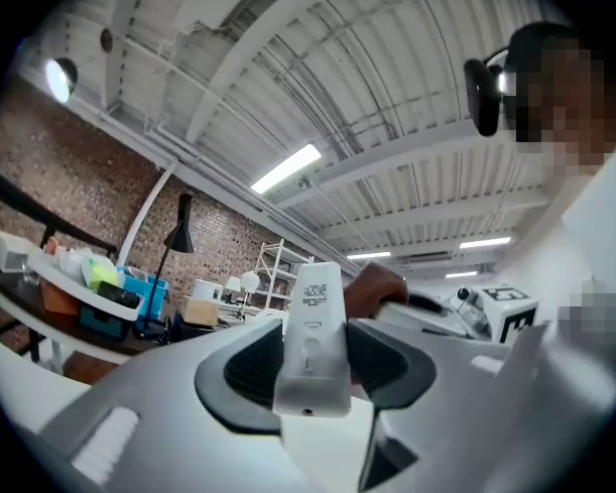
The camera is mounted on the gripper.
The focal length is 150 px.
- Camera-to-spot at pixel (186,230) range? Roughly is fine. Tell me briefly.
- Somewhere near 0.5 m.
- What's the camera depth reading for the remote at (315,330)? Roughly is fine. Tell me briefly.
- Its depth is about 0.1 m.
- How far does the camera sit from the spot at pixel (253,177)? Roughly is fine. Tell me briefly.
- It's 2.7 m away.
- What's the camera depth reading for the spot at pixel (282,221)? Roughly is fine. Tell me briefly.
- It's roughly 3.2 m from the lens.
